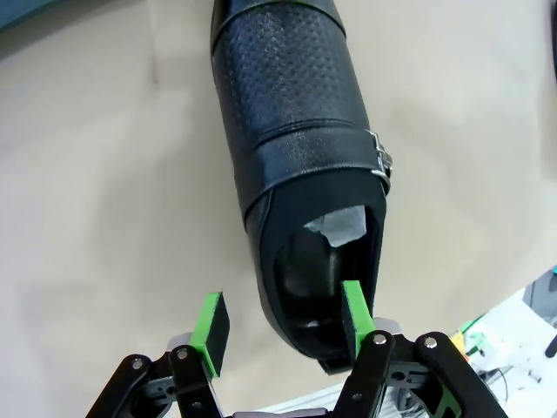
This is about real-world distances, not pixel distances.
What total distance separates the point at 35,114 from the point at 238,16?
0.15 m

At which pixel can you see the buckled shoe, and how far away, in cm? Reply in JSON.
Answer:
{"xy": [296, 166], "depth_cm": 13.2}

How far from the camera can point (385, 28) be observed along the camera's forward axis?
20.4 centimetres

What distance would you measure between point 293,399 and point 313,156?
0.952ft

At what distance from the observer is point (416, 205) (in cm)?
26.3

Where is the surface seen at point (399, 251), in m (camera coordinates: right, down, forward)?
(0.109, 0.034, 0.275)

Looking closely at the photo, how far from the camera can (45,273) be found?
0.20 metres

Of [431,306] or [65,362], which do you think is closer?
[65,362]

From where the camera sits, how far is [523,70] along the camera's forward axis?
0.818ft

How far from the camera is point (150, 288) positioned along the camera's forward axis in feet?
0.74

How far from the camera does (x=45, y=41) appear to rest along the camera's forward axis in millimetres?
147

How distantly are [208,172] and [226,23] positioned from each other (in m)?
0.10

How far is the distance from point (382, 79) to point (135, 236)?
21.7 cm

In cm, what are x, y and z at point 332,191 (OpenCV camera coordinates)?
(2.2, -1.0, 13.2)

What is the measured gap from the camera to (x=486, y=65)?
0.24 metres

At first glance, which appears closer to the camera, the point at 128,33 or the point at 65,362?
the point at 128,33

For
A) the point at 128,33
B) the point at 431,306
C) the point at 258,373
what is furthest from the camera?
the point at 431,306

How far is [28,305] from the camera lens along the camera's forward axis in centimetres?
20.1
